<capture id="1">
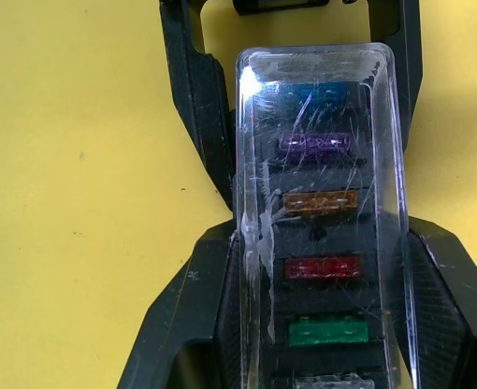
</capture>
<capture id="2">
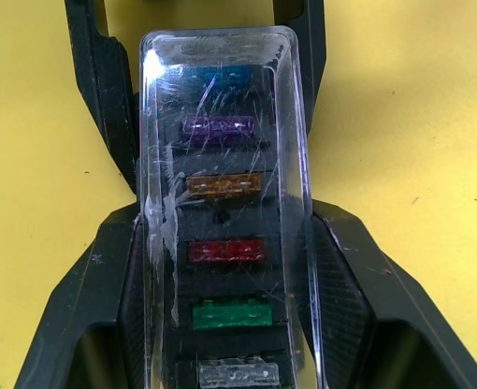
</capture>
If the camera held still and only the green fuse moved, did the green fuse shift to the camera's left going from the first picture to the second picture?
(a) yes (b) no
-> a
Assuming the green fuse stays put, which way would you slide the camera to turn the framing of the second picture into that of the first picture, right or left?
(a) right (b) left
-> b
